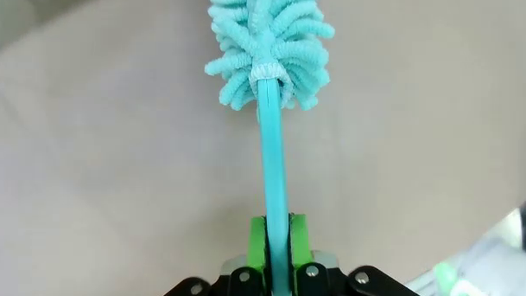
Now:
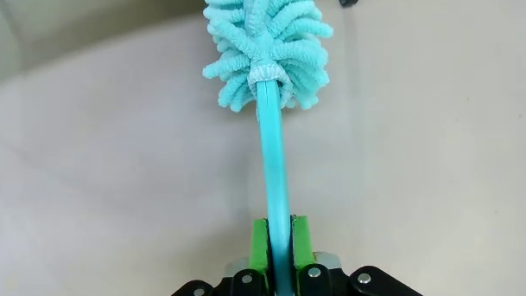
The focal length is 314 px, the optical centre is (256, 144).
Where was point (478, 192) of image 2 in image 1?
[433, 79]
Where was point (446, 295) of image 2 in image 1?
[423, 169]
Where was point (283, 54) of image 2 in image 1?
moved
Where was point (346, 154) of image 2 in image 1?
hidden
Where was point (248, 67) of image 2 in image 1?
moved
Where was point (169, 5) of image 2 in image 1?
out of view
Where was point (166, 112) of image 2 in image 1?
[167, 33]
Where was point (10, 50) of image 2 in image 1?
[24, 11]
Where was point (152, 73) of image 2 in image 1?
[153, 6]
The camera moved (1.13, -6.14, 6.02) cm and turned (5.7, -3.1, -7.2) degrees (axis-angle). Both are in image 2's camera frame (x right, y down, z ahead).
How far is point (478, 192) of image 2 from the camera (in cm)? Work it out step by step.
In image 1: (433, 79)
Lens distortion: too large to triangulate
Estimated depth ≈ 24.2 cm
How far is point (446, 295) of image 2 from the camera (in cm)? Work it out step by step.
In image 1: (423, 169)
Lens distortion: too large to triangulate
Estimated depth ≈ 23.4 cm
